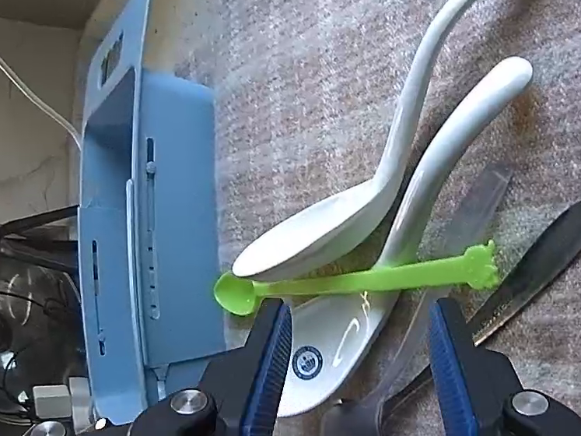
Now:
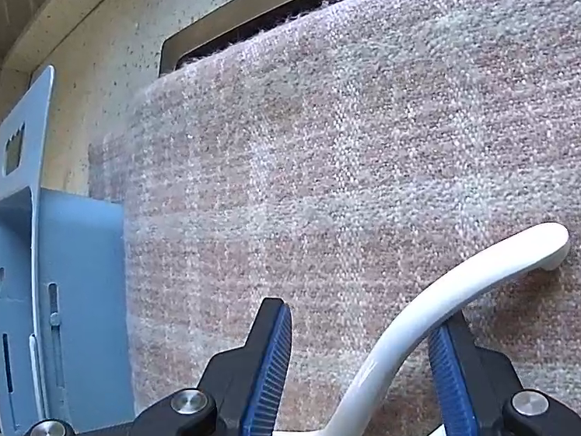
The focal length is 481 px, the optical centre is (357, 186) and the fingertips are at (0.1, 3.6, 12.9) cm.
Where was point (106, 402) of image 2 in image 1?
[192, 249]
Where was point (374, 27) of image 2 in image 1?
out of view
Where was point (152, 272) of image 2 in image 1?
[239, 113]
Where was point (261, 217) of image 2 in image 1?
[329, 25]
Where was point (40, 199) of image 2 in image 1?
[142, 75]
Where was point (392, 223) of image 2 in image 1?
out of view
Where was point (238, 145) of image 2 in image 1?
out of view
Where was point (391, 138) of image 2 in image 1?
out of view
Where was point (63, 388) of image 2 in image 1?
[153, 232]
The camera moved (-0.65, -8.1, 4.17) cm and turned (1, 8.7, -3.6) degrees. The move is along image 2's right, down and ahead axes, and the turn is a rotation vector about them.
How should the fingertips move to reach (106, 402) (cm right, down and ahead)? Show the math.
Match in image 1: (192, 249)
Lens distortion: too large to triangulate
Depth by eye ≈ 21.5 cm
Right of the camera ≈ -13.5 cm
Down from the camera ≈ 11.6 cm
From the fingertips = (right, down, depth) - fingertips = (-13.5, 11.6, 21.5) - (0.1, 3.6, 12.9) = (-13.6, 8.0, 8.6) cm
Is that point where the fingertips would close? no
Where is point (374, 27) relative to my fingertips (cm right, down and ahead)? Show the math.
Match in image 1: out of view, so can't triangulate
Depth by eye ≈ 14.1 cm
Right of the camera = (x - centre x) · depth / focal length = (374 - 357) · 14.1 / 481 = 0.5 cm
Down from the camera = (y - centre y) · depth / focal length = (27 - 186) · 14.1 / 481 = -4.7 cm
From the fingertips = (right, down, depth) - fingertips = (0.5, -4.7, 14.1) - (0.1, 3.6, 12.9) = (0.4, -8.3, 1.2) cm
Is that point where the fingertips would close? no
